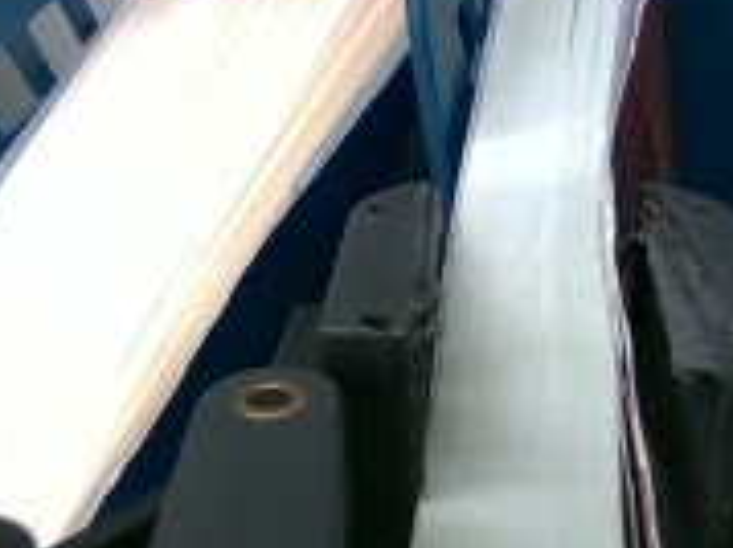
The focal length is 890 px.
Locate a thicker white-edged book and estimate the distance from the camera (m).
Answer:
[186, 202], 0.120 m

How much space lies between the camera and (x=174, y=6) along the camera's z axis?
0.17 m

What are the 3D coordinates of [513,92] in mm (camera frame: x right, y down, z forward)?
(17, -21, 102)

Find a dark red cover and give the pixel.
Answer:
[653,96]

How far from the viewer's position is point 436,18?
0.11 m

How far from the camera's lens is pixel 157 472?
3.62 inches

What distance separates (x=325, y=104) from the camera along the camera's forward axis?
0.13m

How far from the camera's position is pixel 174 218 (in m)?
0.12

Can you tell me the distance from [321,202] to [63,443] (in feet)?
0.14

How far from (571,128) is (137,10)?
113 mm

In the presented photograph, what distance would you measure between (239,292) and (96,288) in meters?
0.02

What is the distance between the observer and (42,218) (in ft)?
0.41

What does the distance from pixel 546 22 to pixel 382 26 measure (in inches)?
1.40

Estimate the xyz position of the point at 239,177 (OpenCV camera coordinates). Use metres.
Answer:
(-0.016, -0.013, 0.120)

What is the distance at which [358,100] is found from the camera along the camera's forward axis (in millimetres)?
128

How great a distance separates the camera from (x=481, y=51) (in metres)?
0.12
